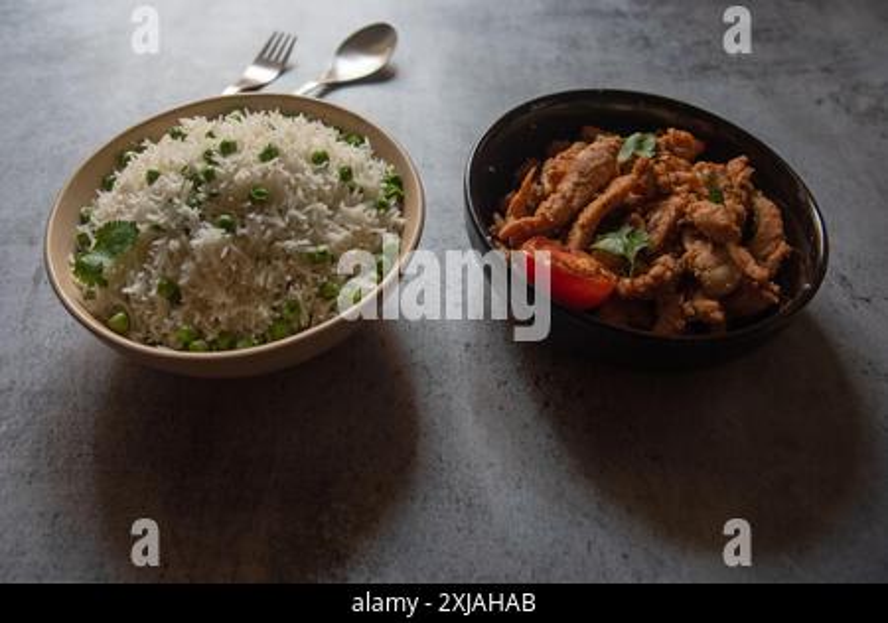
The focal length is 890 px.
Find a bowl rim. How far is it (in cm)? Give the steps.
Pixel: (265, 346)
Edges: (52, 282), (419, 184)
Size in pixels = sqrt((419 - 52)^2 + (282 - 184)^2) = 380 px
True size ≈ 15.1 cm
Depth = focal length * true size / size in pixels = 890 * 15.1 / 380 = 35.4 cm
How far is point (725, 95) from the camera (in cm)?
58.3
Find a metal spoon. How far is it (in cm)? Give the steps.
Pixel: (358, 58)
Edges: (295, 93), (395, 32)
Size in pixels = sqrt((395 - 295)^2 + (93 - 32)^2) = 117 px
True size ≈ 7.6 cm
Depth = focal length * true size / size in pixels = 890 * 7.6 / 117 = 57.8 cm
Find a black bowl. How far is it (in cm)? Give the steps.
Pixel: (626, 121)
Edges: (488, 133), (815, 290)
Size in pixels = sqrt((815 - 488)^2 + (290 - 133)^2) = 363 px
True size ≈ 17.4 cm
Depth = focal length * true size / size in pixels = 890 * 17.4 / 363 = 42.7 cm
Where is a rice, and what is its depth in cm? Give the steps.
Pixel: (233, 229)
Edges: (79, 280), (395, 174)
Size in pixels = sqrt((395 - 79)^2 + (280 - 174)^2) = 333 px
True size ≈ 14.1 cm
Depth = focal length * true size / size in pixels = 890 * 14.1 / 333 = 37.7 cm
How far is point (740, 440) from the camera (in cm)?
38.6
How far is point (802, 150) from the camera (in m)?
0.535
